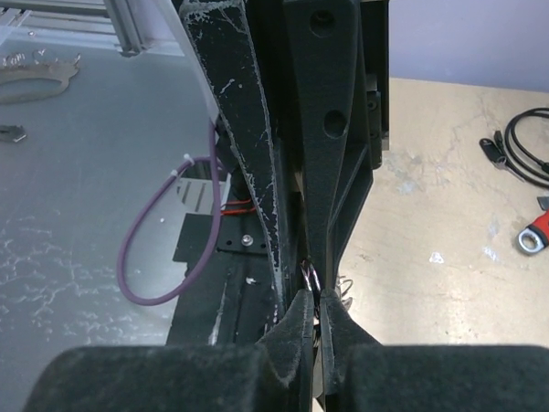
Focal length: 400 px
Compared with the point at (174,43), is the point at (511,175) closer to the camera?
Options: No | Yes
Yes
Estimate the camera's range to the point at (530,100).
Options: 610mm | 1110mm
610mm
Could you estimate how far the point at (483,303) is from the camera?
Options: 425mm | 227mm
425mm
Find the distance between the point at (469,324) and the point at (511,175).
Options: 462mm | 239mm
239mm
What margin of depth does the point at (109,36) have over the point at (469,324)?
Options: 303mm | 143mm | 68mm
303mm
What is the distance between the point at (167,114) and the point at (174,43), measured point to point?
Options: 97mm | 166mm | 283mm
166mm
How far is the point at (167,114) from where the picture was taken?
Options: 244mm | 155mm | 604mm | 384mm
604mm
